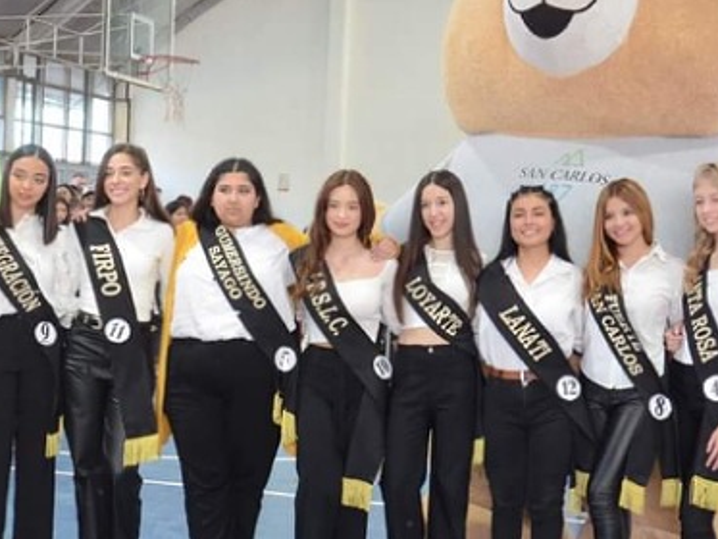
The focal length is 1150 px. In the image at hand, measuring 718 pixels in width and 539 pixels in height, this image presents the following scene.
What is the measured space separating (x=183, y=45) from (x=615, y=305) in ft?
54.6

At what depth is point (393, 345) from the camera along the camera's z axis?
142 inches

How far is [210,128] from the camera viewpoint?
18977 mm

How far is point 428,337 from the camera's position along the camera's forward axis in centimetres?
343

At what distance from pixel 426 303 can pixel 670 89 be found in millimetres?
1142

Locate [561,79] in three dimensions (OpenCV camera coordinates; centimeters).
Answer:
(68, -64, 386)

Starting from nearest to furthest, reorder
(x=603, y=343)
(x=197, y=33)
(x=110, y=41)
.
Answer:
(x=603, y=343)
(x=110, y=41)
(x=197, y=33)

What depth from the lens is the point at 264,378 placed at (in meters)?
3.62

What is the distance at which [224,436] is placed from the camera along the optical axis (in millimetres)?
3652

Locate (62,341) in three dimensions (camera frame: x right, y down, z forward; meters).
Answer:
(-0.94, 0.23, 3.69)

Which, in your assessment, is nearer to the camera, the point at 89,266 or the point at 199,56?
the point at 89,266

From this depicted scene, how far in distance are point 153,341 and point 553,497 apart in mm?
1360

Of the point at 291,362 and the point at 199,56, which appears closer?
the point at 291,362

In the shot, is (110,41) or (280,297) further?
(110,41)

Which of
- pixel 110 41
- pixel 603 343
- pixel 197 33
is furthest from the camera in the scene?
pixel 197 33

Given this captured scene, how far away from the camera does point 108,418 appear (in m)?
3.71

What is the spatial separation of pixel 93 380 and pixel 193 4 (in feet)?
52.1

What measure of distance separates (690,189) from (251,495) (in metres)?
1.75

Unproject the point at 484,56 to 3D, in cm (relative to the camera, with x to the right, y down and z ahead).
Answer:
(44, -75, 403)

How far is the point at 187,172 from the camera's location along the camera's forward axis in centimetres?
1924

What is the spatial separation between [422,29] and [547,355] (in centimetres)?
1456

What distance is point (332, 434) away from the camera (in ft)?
11.6

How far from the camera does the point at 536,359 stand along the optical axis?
332 cm
